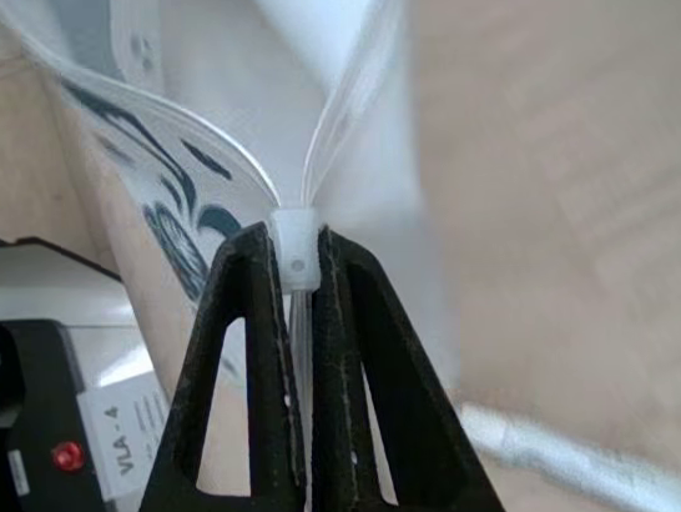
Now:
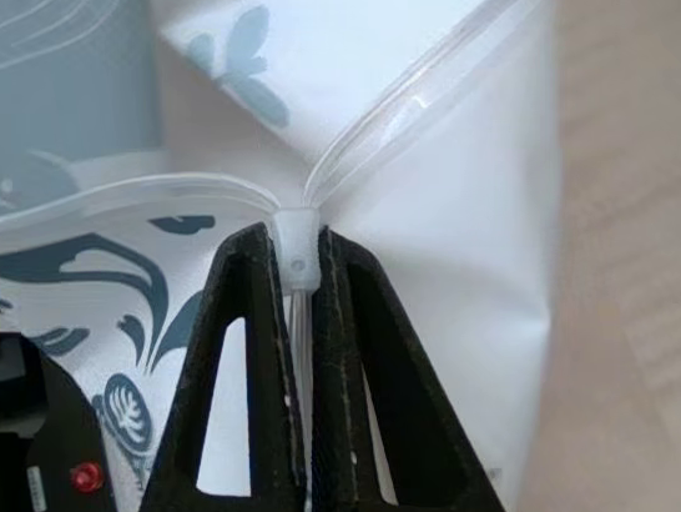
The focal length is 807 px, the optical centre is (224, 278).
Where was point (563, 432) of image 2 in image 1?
[507, 288]
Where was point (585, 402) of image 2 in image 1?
[525, 261]
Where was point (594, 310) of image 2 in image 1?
[528, 181]
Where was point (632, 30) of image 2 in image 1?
out of view
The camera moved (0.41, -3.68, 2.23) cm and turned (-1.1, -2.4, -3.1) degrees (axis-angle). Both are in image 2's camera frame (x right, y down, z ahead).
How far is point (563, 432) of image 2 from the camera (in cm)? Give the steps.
In image 1: (507, 288)
Lens distortion: small
Corrected for the turn = (507, 288) rotated by (1.1, 2.4, 3.1) degrees = (545, 289)
Shift in y = 289 - 432 = -143 px
Pixels from centre = 289 - 278 = 11 px
Depth = (focal length · move down - pixels from centre · move ahead) / shift = (807 · (-3.68) - 11 · 2.23) / (-143) = (-2969.76 - 24.53) / (-143) = -2994.29 / (-143) = 20.9 cm
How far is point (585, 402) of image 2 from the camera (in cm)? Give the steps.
In image 1: (525, 261)
Lens distortion: small
Corrected for the turn = (525, 261) rotated by (1.1, 2.4, 3.1) degrees = (565, 263)
Shift in y = 263 - 402 = -139 px
Pixels from centre = 263 - 278 = -15 px
Depth = (focal length · move down - pixels from centre · move ahead) / shift = (807 · (-3.68) - (-15) · 2.23) / (-139) = (-2969.76 - (-33.45)) / (-139) = -2936.31 / (-139) = 21.1 cm
